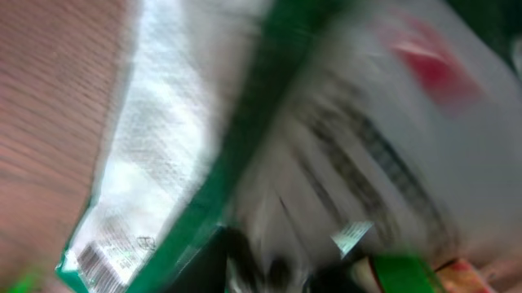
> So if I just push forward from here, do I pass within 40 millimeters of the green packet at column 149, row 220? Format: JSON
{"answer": false}
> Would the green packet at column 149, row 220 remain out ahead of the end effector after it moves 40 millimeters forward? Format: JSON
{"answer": true}
